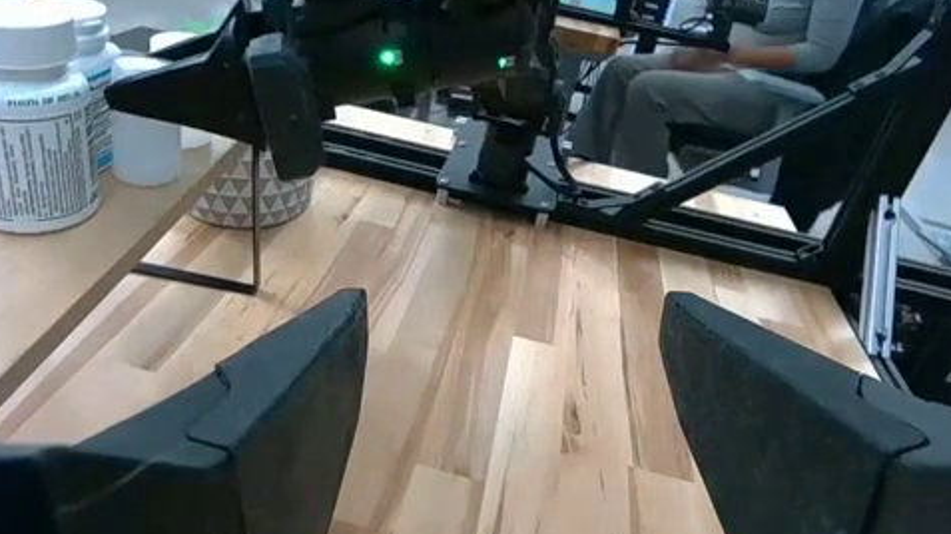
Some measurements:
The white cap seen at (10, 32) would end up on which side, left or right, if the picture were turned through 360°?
Left
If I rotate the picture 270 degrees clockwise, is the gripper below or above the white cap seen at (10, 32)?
Above
